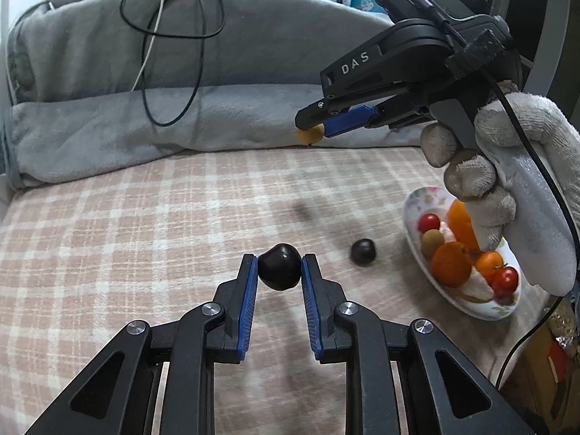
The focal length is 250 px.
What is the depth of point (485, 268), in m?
0.183
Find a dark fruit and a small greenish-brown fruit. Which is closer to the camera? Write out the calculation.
Dark fruit: at (279, 267), depth: about 12.5 cm
Small greenish-brown fruit: at (433, 240), depth: about 20.2 cm
Compare the depths: 12.5 < 20.2
Closer to the camera: dark fruit
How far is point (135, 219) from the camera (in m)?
0.201
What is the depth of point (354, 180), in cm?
29.7
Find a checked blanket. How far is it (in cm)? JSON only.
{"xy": [123, 236], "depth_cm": 18.5}
